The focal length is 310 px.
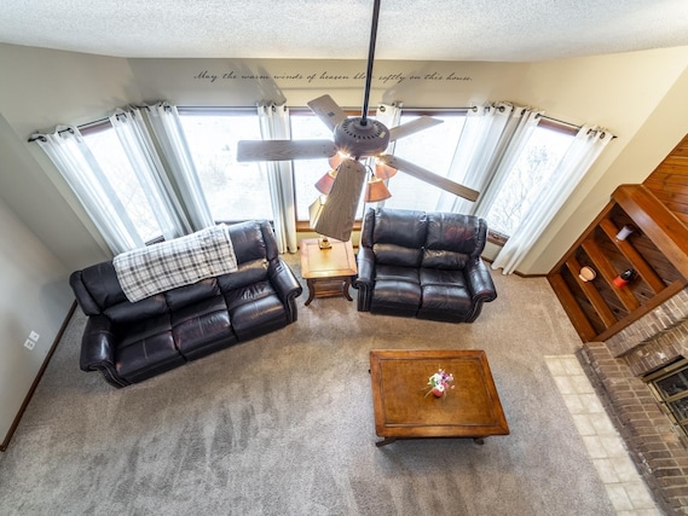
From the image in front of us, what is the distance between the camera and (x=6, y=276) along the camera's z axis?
9.28 feet

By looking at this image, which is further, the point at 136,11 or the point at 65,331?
the point at 65,331

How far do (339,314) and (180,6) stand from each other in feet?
10.2

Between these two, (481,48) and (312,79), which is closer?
(481,48)

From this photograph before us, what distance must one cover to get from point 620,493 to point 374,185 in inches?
130

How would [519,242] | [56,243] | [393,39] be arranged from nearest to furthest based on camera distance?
[393,39], [56,243], [519,242]

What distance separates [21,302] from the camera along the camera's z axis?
2.96 metres

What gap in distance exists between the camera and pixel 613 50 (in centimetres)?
230

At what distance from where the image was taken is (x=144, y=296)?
3.18 meters

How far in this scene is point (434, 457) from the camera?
2.79 metres

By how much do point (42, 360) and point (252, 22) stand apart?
381 centimetres

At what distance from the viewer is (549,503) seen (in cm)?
260

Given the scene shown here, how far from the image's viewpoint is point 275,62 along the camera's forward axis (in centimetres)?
297

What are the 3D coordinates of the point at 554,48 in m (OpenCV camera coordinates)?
(1.45, -1.44, 2.19)

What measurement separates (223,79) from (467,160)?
2.77 m

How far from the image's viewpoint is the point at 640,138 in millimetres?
2838

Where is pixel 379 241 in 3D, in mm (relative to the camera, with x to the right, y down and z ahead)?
(424, -207, 3815)

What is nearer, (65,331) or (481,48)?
(481,48)

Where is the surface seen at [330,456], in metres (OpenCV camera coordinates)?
(-0.12, 1.73, 2.75)

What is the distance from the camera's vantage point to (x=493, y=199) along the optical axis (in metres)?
4.01

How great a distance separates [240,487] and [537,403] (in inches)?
113

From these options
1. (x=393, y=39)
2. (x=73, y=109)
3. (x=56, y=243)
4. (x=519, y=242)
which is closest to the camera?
(x=393, y=39)

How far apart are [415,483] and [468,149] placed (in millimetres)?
3412
